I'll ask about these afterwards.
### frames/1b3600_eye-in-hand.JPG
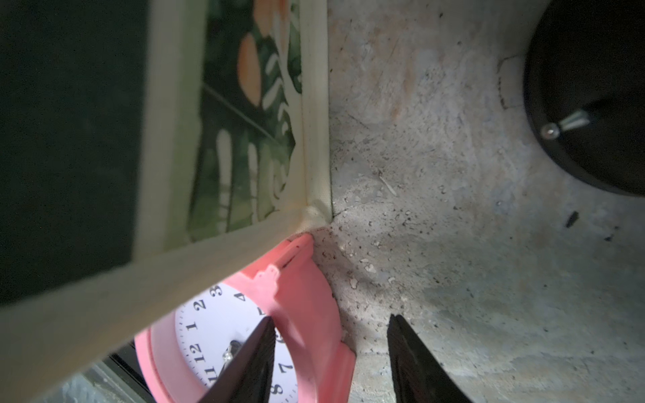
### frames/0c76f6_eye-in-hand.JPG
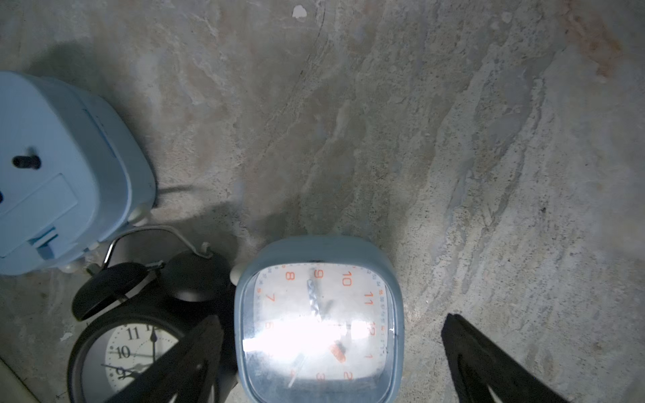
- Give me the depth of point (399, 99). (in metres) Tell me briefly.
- 0.141 meters, roughly.
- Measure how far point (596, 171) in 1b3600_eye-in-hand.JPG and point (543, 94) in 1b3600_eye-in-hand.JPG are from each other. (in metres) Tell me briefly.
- Roughly 0.035 meters.
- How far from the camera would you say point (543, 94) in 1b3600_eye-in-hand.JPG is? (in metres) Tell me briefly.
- Estimated at 0.091 meters.
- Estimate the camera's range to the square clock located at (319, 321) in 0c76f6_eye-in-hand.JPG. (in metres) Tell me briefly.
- About 0.126 meters from the camera.
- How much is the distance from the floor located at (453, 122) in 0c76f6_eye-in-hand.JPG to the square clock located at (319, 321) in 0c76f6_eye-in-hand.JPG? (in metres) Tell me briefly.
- Roughly 0.137 meters in a straight line.
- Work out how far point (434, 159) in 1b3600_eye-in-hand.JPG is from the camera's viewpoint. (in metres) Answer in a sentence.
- It's 0.107 meters away.
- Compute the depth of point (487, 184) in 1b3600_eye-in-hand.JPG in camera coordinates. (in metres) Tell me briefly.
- Maybe 0.102 meters.
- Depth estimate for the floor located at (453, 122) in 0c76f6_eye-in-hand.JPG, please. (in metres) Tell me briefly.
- Somewhere near 0.142 meters.
